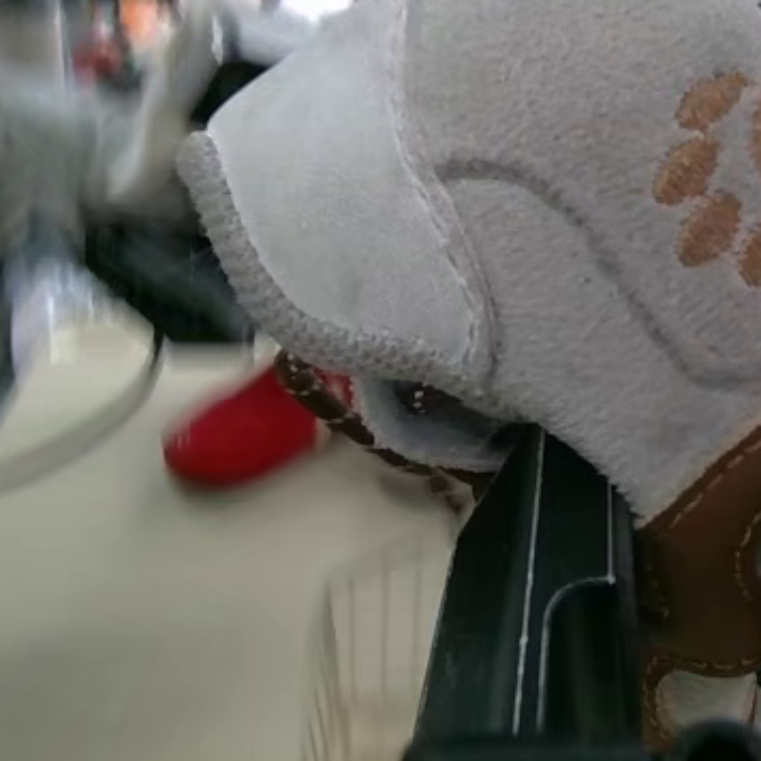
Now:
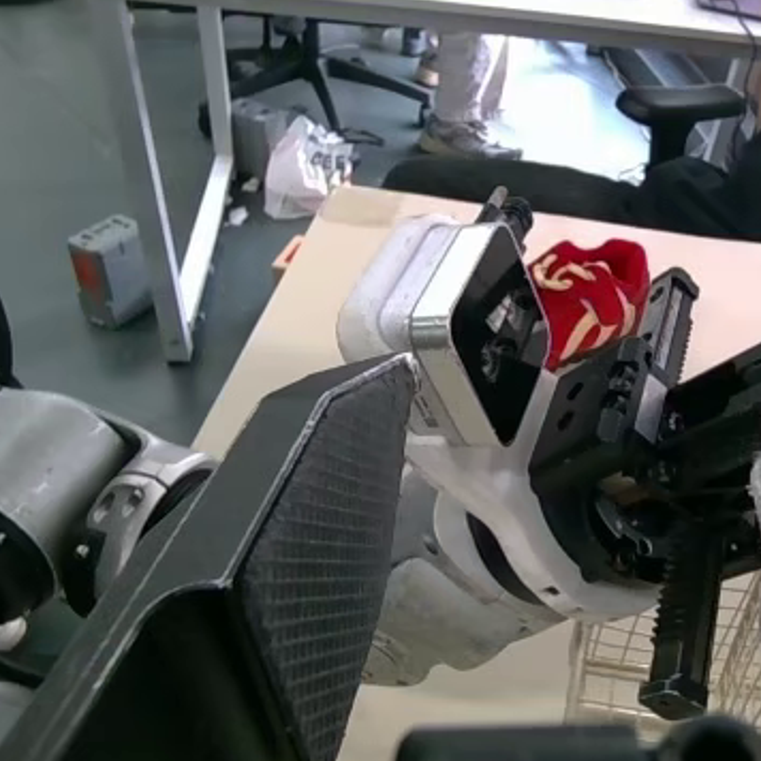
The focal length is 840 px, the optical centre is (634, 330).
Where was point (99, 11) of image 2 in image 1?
out of view
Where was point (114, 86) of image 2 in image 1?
out of view
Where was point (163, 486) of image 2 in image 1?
out of view
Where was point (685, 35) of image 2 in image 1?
hidden
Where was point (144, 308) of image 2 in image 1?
out of view
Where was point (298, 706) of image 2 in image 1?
on the gripper
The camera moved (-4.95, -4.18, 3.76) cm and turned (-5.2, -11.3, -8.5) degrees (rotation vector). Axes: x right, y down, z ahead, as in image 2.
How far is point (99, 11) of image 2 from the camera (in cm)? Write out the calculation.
Same point in image 1: out of view, so can't triangulate
Estimated depth ≈ 108.7 cm
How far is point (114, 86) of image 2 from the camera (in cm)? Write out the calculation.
Same point in image 1: out of view, so can't triangulate
Estimated depth ≈ 114.5 cm
